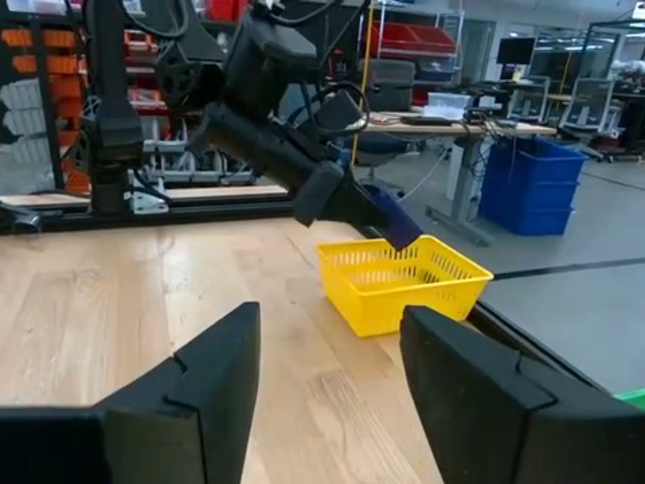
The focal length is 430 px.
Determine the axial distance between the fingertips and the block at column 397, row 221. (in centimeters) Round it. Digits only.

33

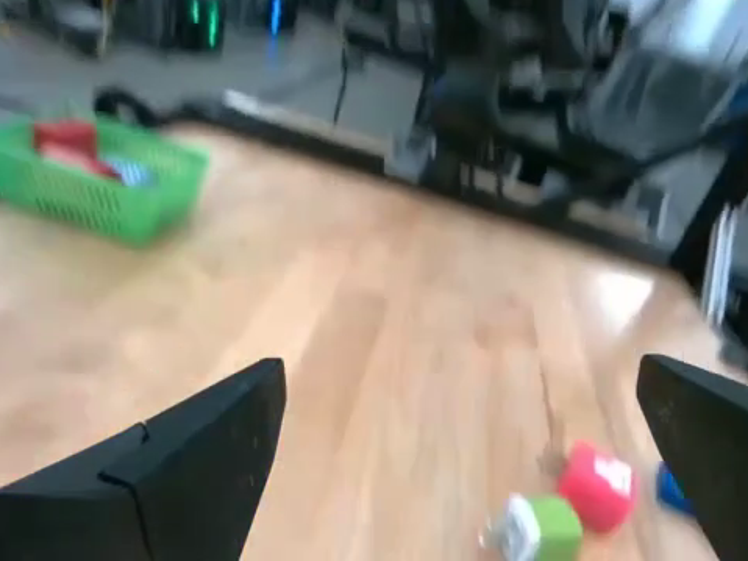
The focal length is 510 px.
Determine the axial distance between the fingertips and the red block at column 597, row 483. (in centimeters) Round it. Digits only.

14

